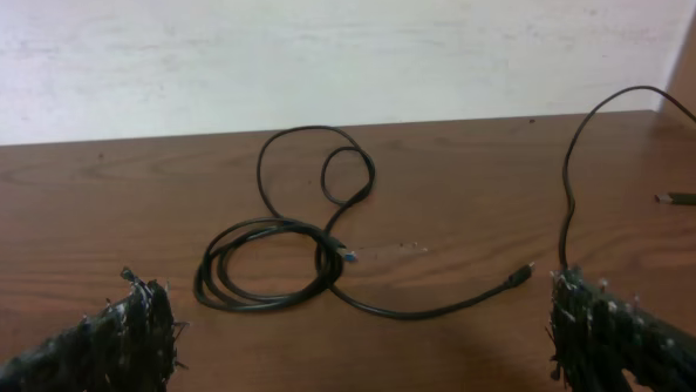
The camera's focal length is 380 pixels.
How far is the small plug at x=520, y=275 laterally from where the fingertips are?
Answer: Right by 0.140 m
Advance the TCP 0.4 m along its approach direction: would it remain short of the small plug at x=520, y=275?
Answer: No
